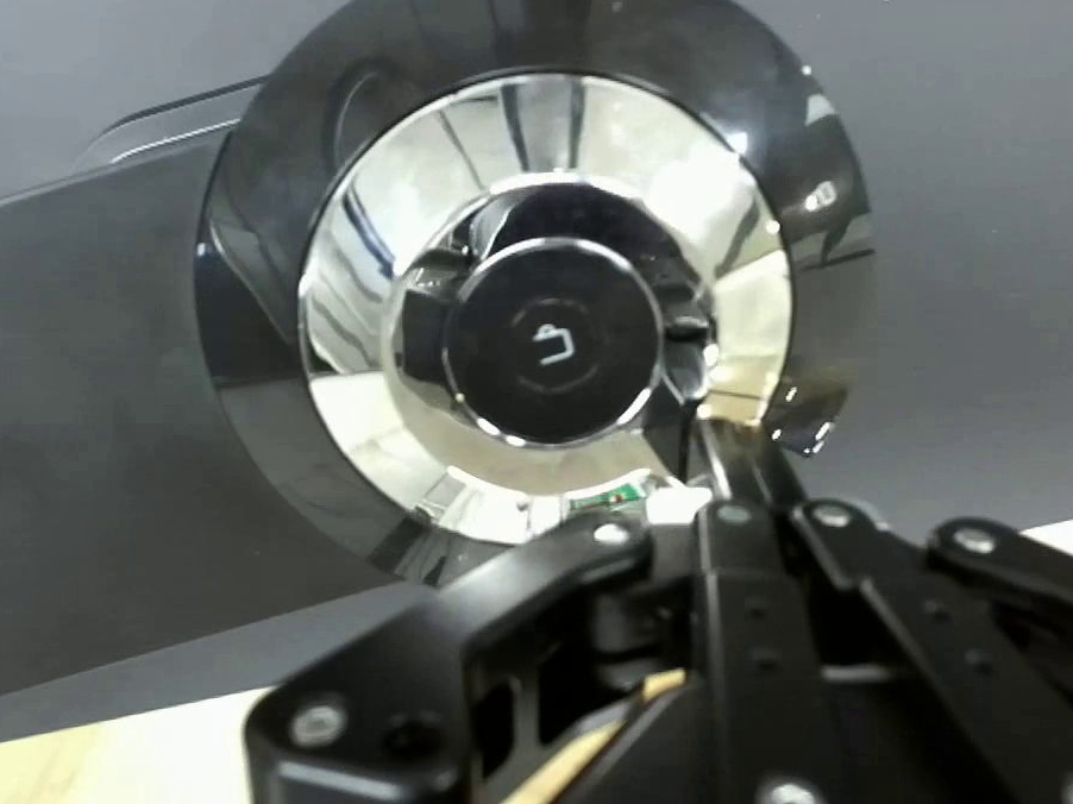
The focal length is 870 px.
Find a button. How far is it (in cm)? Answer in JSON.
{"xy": [554, 332], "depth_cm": 16.5}
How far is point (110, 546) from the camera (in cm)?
19.2
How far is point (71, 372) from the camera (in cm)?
17.6
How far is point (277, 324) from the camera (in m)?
0.17
